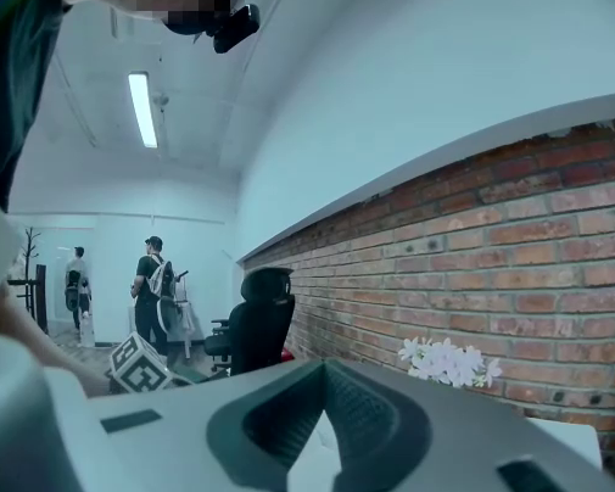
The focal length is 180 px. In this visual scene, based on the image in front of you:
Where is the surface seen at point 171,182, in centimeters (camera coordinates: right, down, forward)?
(-243.5, -118.8, 286.7)

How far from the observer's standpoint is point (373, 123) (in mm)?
602

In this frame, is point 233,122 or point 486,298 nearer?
point 486,298

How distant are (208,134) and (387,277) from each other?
316.9 centimetres

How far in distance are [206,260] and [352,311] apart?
2.861m

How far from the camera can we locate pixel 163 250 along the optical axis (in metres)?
2.642

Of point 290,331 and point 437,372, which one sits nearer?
point 437,372

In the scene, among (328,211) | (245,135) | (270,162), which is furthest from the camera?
(245,135)

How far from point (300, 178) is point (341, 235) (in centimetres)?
44.8

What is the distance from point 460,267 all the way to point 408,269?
17.9 cm

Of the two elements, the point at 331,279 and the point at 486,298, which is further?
the point at 331,279

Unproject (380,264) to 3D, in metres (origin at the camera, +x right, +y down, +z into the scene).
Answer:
(0.288, 0.071, 0.688)

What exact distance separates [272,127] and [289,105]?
42.6 cm

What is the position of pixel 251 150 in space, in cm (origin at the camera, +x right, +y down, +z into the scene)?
(-90.7, -155.1, 280.2)

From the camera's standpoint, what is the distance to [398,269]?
24.11 inches

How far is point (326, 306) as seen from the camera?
96.3 cm

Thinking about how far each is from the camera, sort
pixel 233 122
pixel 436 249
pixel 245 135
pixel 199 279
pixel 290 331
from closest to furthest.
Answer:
pixel 436 249 → pixel 290 331 → pixel 233 122 → pixel 245 135 → pixel 199 279

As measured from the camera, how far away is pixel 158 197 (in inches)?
107.51

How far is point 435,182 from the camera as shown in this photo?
519 millimetres

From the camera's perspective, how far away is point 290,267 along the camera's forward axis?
1.420 meters

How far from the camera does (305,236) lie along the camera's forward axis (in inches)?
49.46

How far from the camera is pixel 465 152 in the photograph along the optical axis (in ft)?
1.237

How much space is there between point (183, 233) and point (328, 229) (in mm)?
2862
